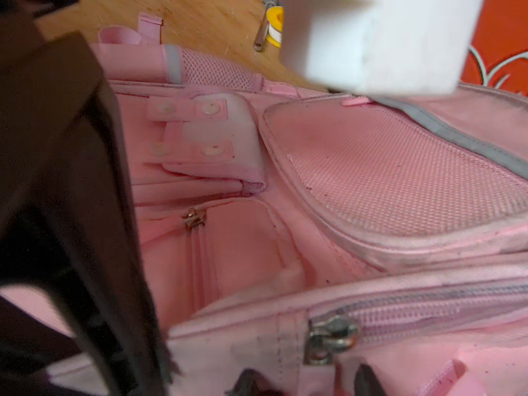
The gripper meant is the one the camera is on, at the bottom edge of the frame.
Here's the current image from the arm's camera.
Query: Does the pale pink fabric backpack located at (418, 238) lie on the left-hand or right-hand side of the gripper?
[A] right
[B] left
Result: A
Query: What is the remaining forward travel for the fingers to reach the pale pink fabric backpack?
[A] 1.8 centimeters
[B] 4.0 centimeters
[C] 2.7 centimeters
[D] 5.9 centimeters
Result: B
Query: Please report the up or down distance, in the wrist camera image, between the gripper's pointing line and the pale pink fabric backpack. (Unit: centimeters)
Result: 1.8 centimeters up
